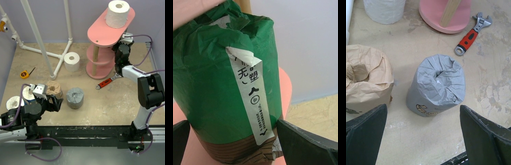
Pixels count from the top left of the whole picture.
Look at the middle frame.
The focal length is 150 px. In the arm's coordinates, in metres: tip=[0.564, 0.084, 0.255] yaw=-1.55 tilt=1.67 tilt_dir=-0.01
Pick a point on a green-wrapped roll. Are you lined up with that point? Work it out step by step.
Green-wrapped roll: pixel (214, 79)
Where the gripper would land if it went straight down: (232, 121)
Gap right in the picture ≈ 0.004 m
Gap up in the picture ≈ -0.025 m, ignoring height (the point only appears above the landing spot because of the viewpoint)
Picture right, in the arm's axes = (cos(yaw), sin(yaw)) = (cos(-1.55), sin(-1.55)) = (0.021, -1.000)
Picture up, in the arm's axes = (-sin(yaw), cos(yaw)) = (1.000, 0.021)
Move = gap right × picture right + gap up × picture up = 0.004 × (0.021, -1.000) + (-0.025) × (1.000, 0.021) = (-0.025, -0.005) m
Target = tip + move = (0.564, 0.084) + (-0.025, -0.005) = (0.539, 0.079) m
Distance to move = √((-0.025)² + (-0.005)²) = 0.025 m
Lined up (within 0.02 m)? 0.025 ≥ 0.02, so no
